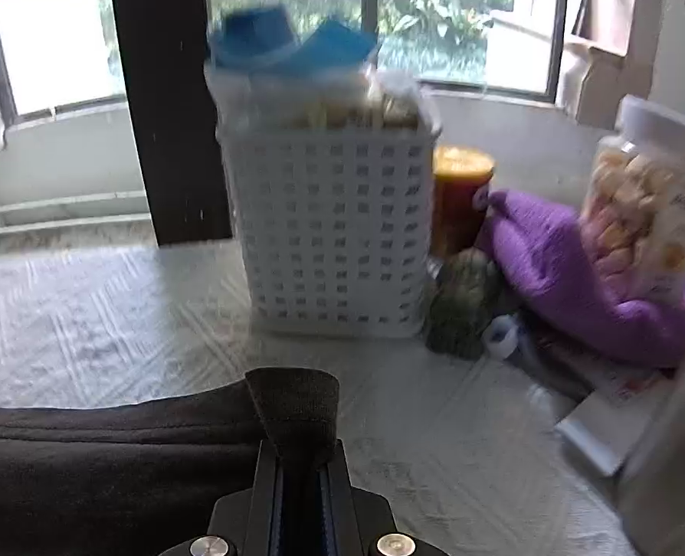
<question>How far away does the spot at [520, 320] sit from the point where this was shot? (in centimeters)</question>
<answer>About 23.9 centimeters.</answer>
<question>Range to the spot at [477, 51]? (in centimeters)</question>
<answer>About 166.5 centimeters.</answer>
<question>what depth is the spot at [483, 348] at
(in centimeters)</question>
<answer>About 23.5 centimeters.</answer>
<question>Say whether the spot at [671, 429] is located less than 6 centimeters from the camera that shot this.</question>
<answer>Nope.</answer>
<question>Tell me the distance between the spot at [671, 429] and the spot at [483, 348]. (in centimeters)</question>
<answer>About 11.4 centimeters.</answer>
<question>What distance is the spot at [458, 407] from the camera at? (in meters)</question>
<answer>About 0.213 meters.</answer>
